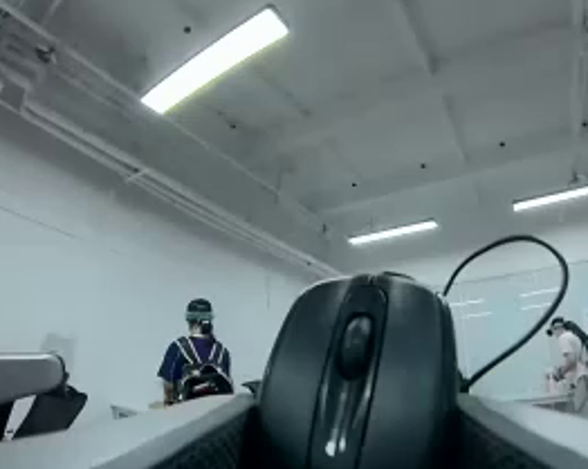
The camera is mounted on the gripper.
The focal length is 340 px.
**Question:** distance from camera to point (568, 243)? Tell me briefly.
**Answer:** The z-distance from the camera to point (568, 243) is 3.72 m.

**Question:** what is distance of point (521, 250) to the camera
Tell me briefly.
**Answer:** The picture puts point (521, 250) at a depth of 4.12 m.

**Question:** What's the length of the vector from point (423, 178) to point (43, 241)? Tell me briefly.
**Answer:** Point (423, 178) and point (43, 241) are 4.30 m apart.

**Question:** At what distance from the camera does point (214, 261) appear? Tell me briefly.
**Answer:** Point (214, 261) has a depth from the camera of 4.27 m.

